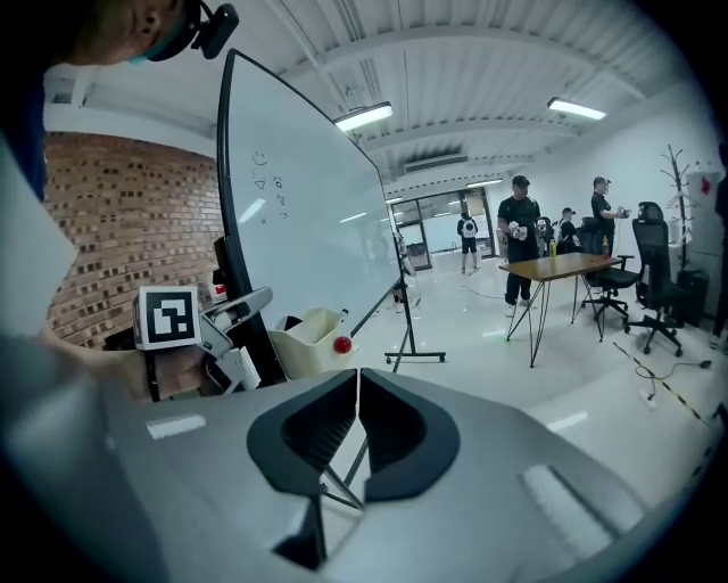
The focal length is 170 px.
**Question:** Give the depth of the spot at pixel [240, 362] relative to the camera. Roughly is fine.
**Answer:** 0.18 m

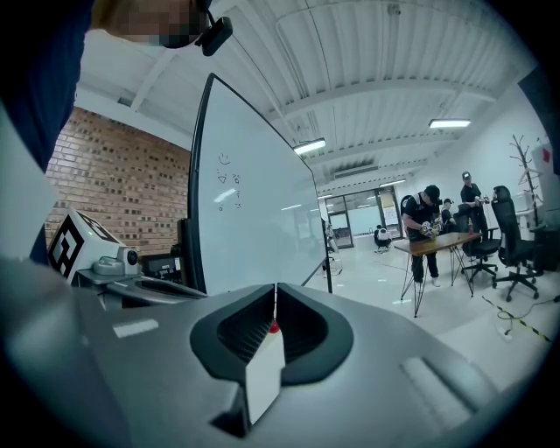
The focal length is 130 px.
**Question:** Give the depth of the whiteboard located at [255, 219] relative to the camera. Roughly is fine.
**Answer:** 0.40 m

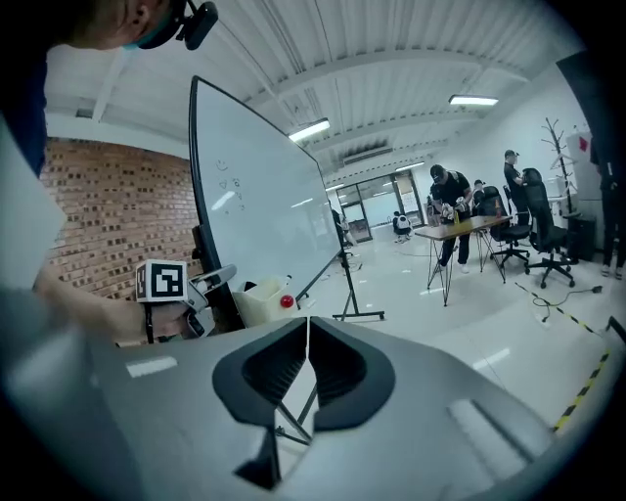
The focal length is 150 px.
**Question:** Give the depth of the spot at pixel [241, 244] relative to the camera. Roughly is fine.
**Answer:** 0.33 m

